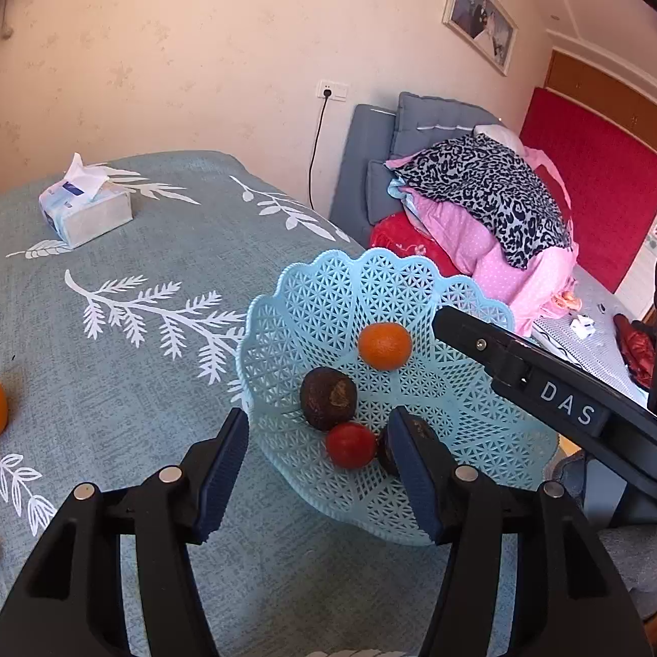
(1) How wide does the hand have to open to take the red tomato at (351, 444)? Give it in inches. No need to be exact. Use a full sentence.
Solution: For the red tomato at (351, 444), the width is 1 in.
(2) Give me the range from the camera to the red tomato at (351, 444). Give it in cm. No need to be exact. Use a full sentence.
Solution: In camera coordinates, the red tomato at (351, 444) has a depth of 16 cm.
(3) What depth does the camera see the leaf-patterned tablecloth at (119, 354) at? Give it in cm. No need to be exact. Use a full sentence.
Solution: The leaf-patterned tablecloth at (119, 354) is at a depth of 19 cm.
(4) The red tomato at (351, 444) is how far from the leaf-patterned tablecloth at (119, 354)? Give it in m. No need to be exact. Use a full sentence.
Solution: In the real scene, the leaf-patterned tablecloth at (119, 354) and the red tomato at (351, 444) are separated by 0.17 m, point to point.
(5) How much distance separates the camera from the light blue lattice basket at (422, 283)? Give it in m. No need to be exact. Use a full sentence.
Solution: Measured from the camera, the light blue lattice basket at (422, 283) is 0.25 m away.
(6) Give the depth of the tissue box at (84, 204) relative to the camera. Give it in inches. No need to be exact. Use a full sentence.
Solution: In this image, the depth of the tissue box at (84, 204) is roughly 9 in.
